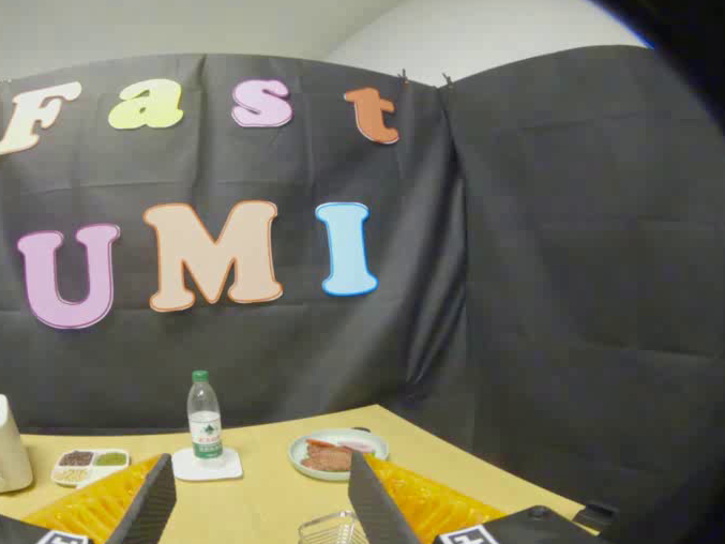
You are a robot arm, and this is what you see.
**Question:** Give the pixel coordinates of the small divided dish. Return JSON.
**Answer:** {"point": [90, 466]}

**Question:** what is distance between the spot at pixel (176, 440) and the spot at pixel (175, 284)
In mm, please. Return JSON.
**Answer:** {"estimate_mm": 442}

